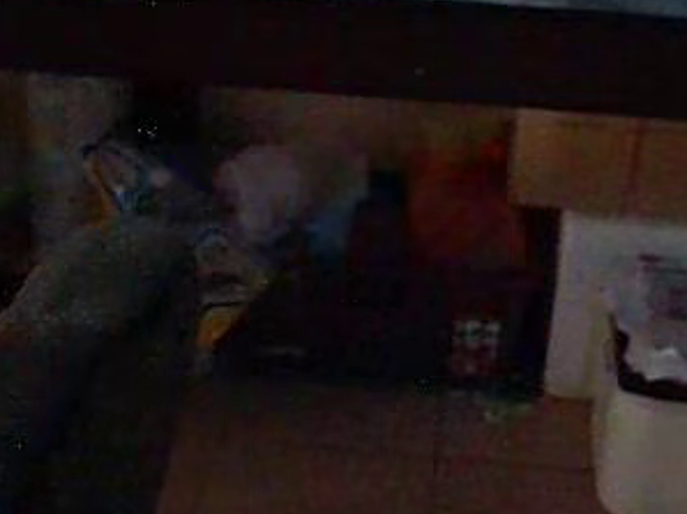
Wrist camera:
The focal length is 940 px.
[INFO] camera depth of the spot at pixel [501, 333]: 1215mm
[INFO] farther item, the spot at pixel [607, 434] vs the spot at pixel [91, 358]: the spot at pixel [607, 434]
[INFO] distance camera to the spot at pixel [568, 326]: 1163mm
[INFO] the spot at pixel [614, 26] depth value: 536mm
